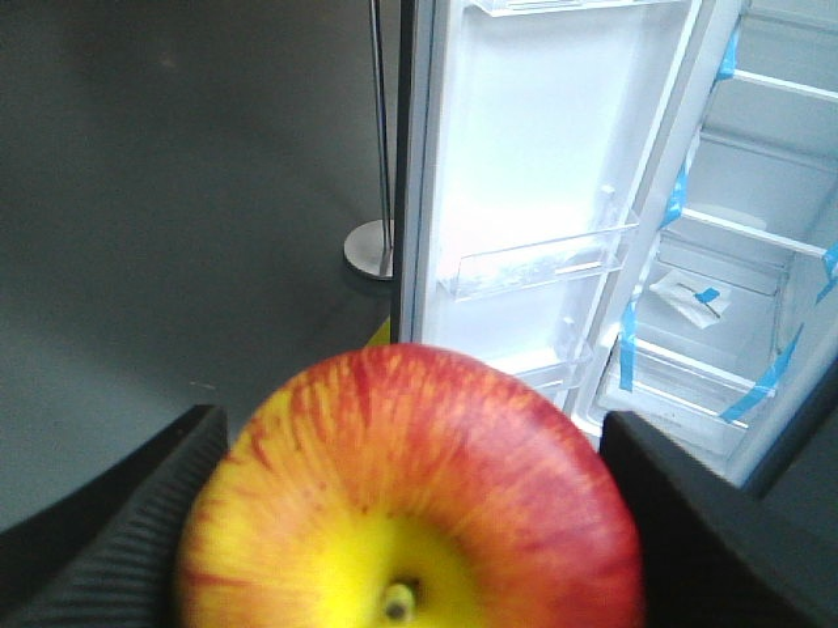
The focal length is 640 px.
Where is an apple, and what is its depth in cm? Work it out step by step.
Pixel: (406, 487)
Edges: (206, 486), (614, 486)
Span in the image = 614 - 206 = 408 px
True span ≈ 5.8 cm
Depth = focal length * true span / span in the image = 640 * 5.8 / 408 = 9.1 cm
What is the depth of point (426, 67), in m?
0.706
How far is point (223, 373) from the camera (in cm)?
162.9
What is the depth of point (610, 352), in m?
1.284
